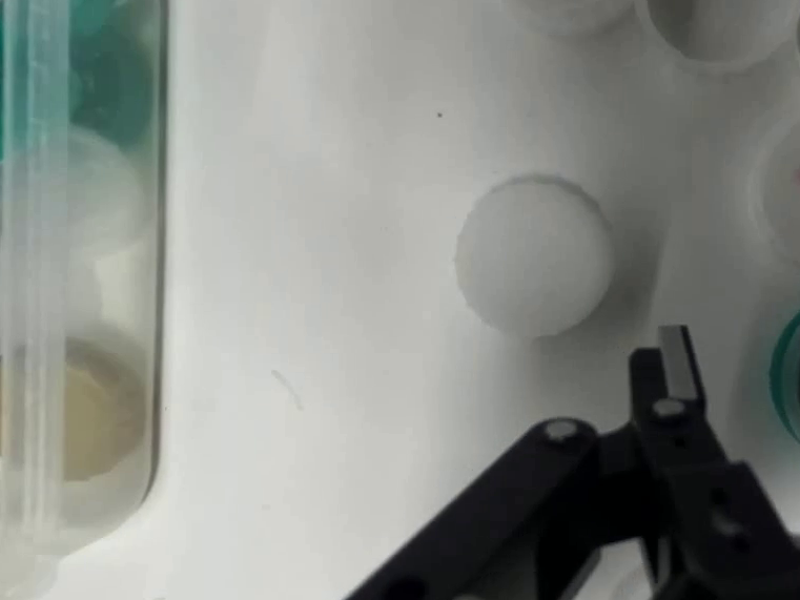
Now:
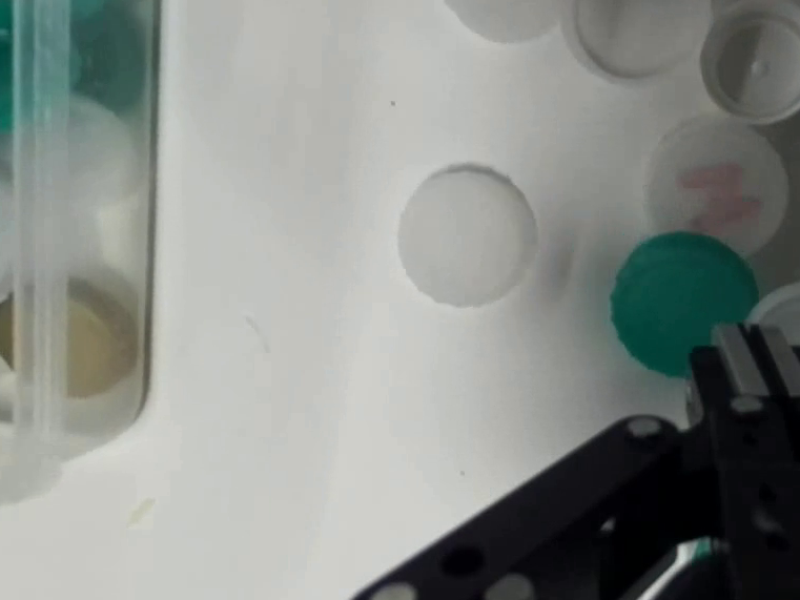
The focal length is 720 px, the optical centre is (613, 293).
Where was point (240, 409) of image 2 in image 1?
[269, 483]
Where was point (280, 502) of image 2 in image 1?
[320, 593]
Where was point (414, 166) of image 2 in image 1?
[468, 183]
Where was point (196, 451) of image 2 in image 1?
[217, 538]
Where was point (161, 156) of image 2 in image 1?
[171, 194]
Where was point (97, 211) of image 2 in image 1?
[97, 262]
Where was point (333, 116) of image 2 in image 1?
[371, 133]
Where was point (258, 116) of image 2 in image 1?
[283, 140]
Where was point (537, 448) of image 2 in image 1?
hidden
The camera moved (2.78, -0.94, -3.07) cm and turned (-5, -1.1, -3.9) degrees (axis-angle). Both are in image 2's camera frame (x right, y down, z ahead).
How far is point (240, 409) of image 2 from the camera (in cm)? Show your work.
In image 1: (269, 483)
Lens distortion: small
Corrected for the turn = (269, 483) rotated by (5, 1.1, 3.9) degrees = (282, 393)
Parallax in x = 282 - 240 = 42 px
Pixels from centre = 282 - 613 = -331 px
Depth = (focal length · move right - pixels from centre · move ahead) / parallax = (720 · 2.78 - (-331) · (-3.07)) / 42 = (2001.6 - 1016.17) / 42 = 985.43 / 42 = 23.5 cm
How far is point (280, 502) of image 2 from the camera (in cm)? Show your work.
In image 1: (320, 593)
Lens distortion: small
Corrected for the turn = (320, 593) rotated by (5, 1.1, 3.9) degrees = (328, 501)
Parallax in x = 328 - 280 = 48 px
Pixels from centre = 328 - 613 = -285 px
Depth = (focal length · move right - pixels from centre · move ahead) / parallax = (720 · 2.78 - (-285) · (-3.07)) / 48 = (2001.6 - 874.95) / 48 = 1126.65 / 48 = 23.5 cm
